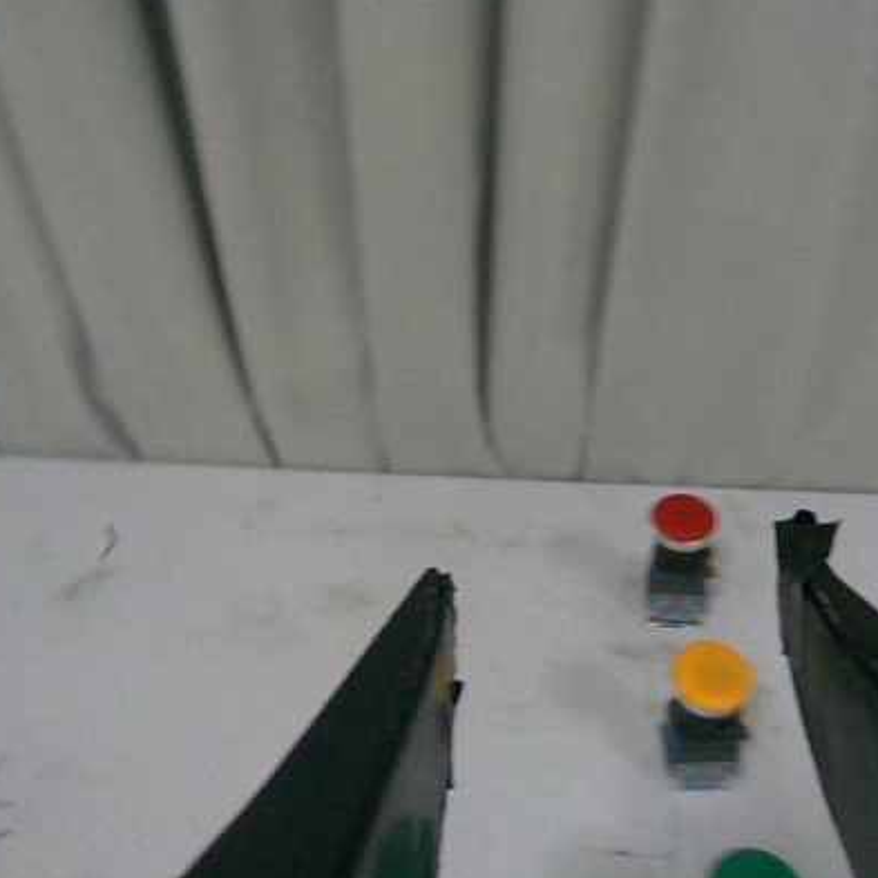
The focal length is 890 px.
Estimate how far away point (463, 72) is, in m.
0.436
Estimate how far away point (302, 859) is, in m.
0.062
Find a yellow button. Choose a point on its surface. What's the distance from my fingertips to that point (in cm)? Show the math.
Where the fingertips would meet: pixel (578, 579), depth ~ 10.0 cm
Yellow button: pixel (709, 711), depth ~ 40.3 cm
Forward = object depth - fingertip depth = 40.3 - 10.0 = 30.3 cm
Right of the fingertips ~ 8.3 cm
Down from the fingertips ~ 12.8 cm
Total distance = sqrt(forward**2 + right**2 + down**2) = sqrt(30.3**2 + 8.3**2 + 12.8**2) = 33.9 cm
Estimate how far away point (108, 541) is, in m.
0.600
